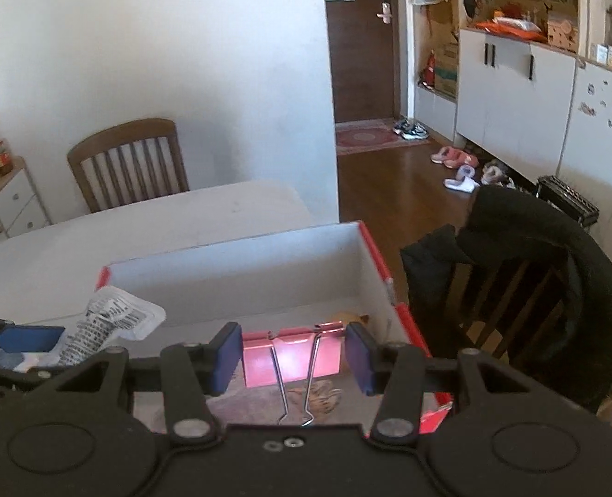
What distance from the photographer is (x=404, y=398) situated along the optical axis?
0.224ft

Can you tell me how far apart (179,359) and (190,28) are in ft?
4.033

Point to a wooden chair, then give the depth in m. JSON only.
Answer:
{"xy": [129, 163], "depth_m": 1.190}

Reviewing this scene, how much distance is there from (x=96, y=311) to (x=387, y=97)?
10.417 feet

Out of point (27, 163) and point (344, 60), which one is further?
point (344, 60)

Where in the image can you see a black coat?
[533, 266]

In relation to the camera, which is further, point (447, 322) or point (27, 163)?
point (27, 163)

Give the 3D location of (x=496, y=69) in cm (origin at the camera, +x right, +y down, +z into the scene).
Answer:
(116.9, -108.8, 166.9)

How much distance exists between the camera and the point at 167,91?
3.544ft

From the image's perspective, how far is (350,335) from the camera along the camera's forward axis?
13.1 cm

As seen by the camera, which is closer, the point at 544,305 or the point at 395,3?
the point at 544,305

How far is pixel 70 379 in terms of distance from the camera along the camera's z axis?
67mm

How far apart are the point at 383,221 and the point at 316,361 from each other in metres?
1.754

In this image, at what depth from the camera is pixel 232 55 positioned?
3.478 feet

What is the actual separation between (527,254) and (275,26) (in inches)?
42.05

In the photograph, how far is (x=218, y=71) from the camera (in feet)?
3.561

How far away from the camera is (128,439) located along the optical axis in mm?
48

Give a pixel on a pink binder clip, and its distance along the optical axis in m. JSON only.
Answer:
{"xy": [293, 357], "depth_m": 0.146}

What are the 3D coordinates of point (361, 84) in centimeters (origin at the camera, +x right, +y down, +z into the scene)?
(49.6, -143.2, 276.4)

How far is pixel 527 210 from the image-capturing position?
18.89 inches
